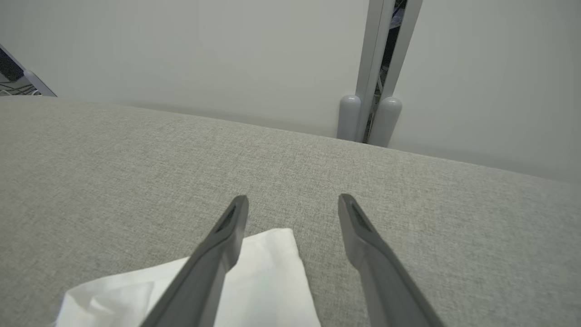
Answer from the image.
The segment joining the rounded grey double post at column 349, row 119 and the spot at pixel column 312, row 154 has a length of 30 cm.
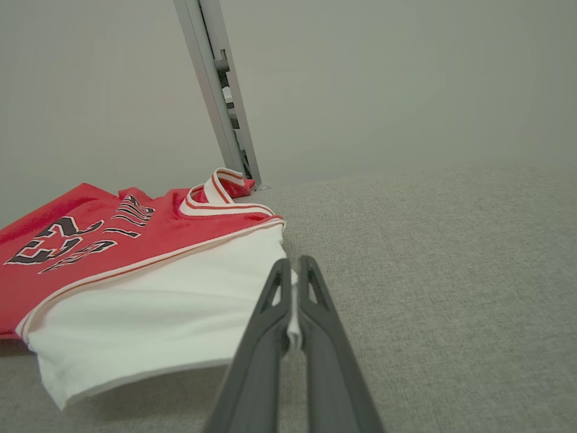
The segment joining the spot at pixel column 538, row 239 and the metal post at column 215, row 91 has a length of 55 cm.
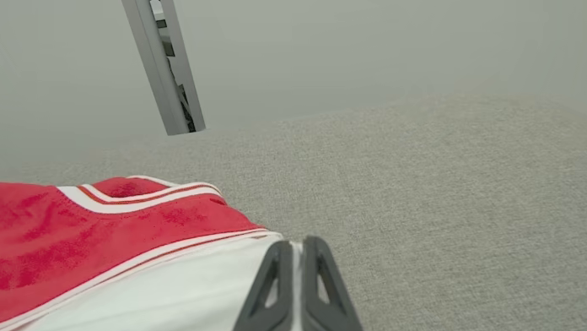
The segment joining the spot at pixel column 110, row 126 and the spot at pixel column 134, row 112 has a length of 5 cm.
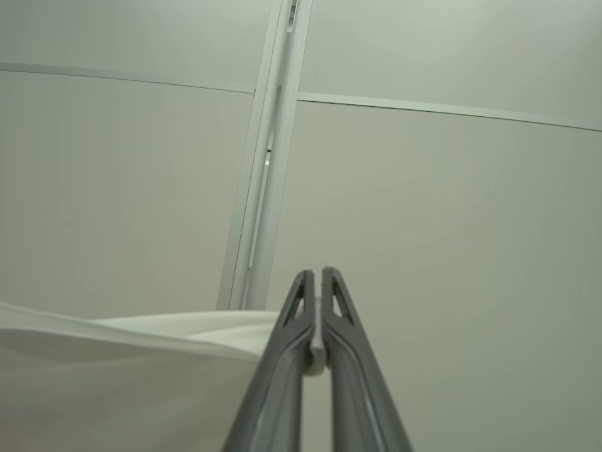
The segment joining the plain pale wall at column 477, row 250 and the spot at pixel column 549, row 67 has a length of 31 cm.
